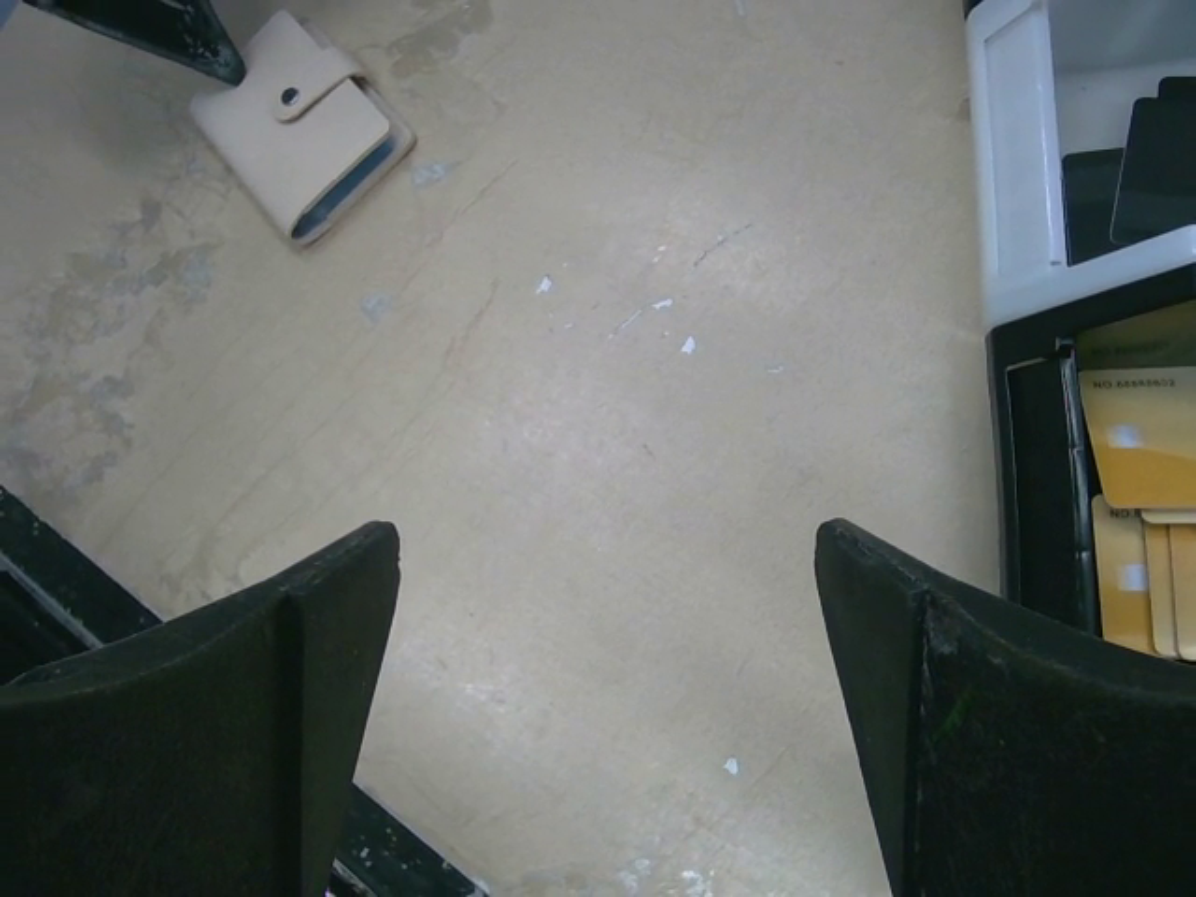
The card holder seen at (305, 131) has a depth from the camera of 35 cm.
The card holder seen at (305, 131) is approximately 8 cm in width.
